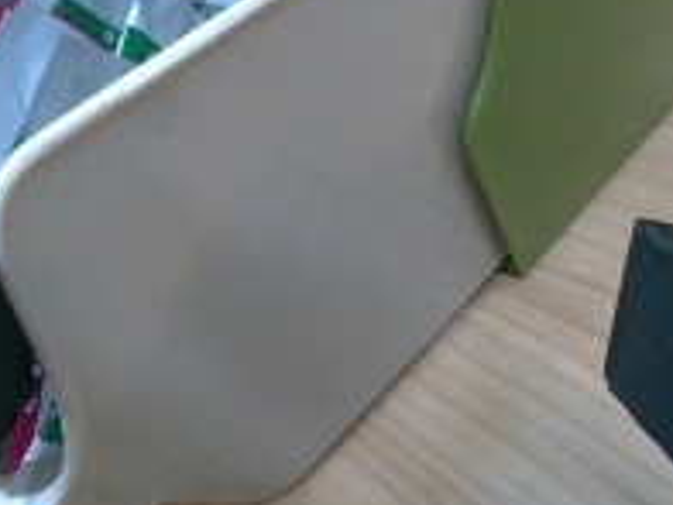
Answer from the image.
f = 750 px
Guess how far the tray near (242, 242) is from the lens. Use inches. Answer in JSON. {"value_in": 3.9}
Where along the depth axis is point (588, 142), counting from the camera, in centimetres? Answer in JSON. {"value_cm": 19.9}
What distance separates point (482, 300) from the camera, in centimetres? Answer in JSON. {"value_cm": 20.3}
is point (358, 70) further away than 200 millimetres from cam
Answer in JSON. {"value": false}
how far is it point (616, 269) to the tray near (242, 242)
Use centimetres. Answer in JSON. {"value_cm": 13.7}
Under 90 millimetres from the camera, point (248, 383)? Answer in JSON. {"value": false}
